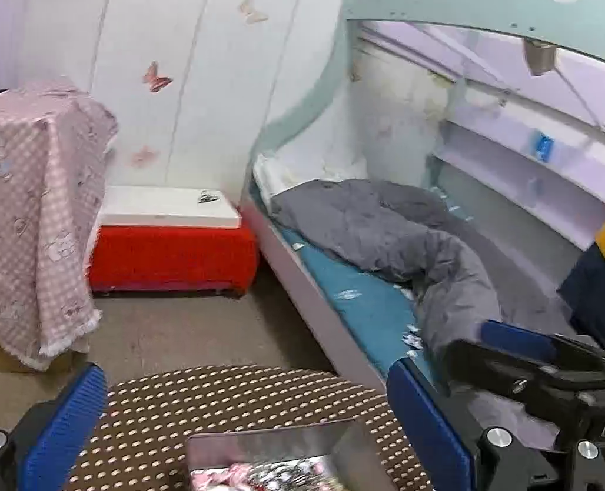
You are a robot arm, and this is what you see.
The straight-line distance between the grey duvet at column 421, row 240 and the spot at column 198, row 320 is 90.9 centimeters.
The camera is separated from the grey duvet at column 421, row 240 by 115.9 centimeters.
From the lens, the pink checked cloth at column 9, row 205 is about 63.2 centimeters away.
The z-distance from the camera to the spot at column 311, row 361 is 140.8 centimeters.
The front-to-back separation from the spot at column 322, row 464 back to the spot at column 526, row 106 is 129.5 centimeters.
Relative to the camera, the open metal tin at column 362, row 465 sits at a depth of 25.4 centimeters.
